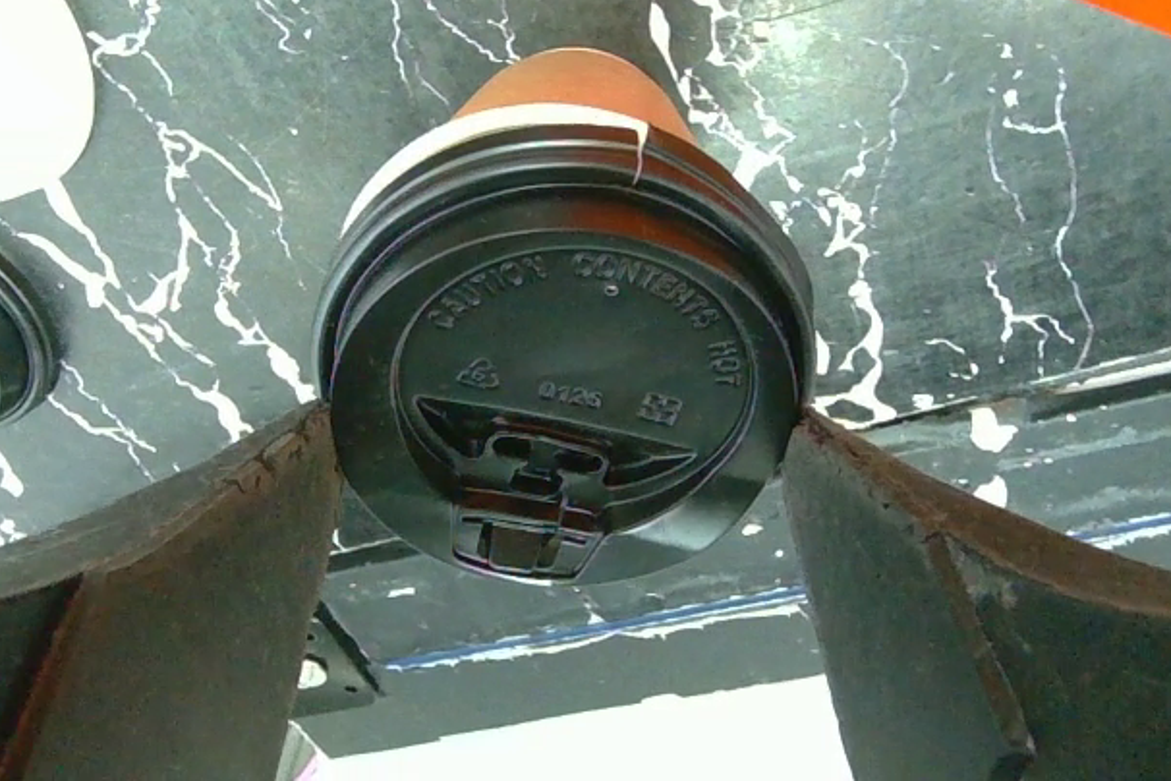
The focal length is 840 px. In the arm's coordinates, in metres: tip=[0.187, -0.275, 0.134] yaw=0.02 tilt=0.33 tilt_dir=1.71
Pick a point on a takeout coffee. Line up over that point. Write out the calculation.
Takeout coffee: at (563, 376)
Going straight down, the gripper lands at: (561, 424)
Offset right in the image ≈ 0.000 m
Offset up in the image ≈ 0.016 m
Image right, in the arm's axes = (cos(yaw), sin(yaw)) = (cos(0.02), sin(0.02)) = (1.000, 0.020)
Image up, in the arm's axes = (-sin(yaw), cos(yaw)) = (-0.020, 1.000)
Move = offset right * image right + offset up * image up = 0.000 * (1.000, 0.020) + 0.016 * (-0.020, 1.000) = (0.000, 0.016) m
New position = tip + move = (0.187, -0.275) + (0.000, 0.016) = (0.187, -0.259) m
Length of the move = sqrt(0.000^2 + 0.016^2) = 0.016 m
Lined up before the move (within 0.02 m)? 0.016 < 0.02, so yes
